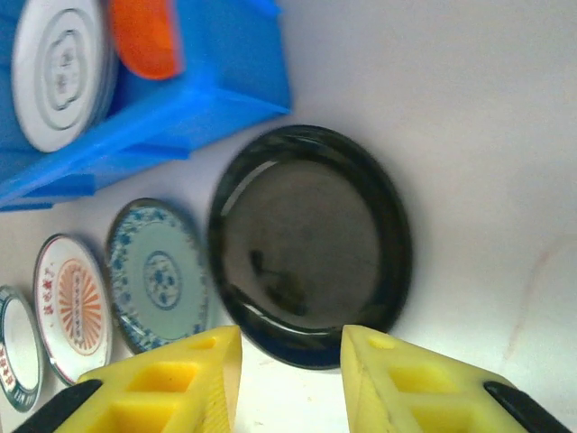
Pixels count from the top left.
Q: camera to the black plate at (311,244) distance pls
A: 22.4 centimetres
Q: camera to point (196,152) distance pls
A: 28.8 centimetres
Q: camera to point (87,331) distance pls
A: 40.0 centimetres
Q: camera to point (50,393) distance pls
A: 47.6 centimetres
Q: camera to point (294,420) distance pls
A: 24.9 centimetres
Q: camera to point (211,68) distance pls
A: 15.2 centimetres
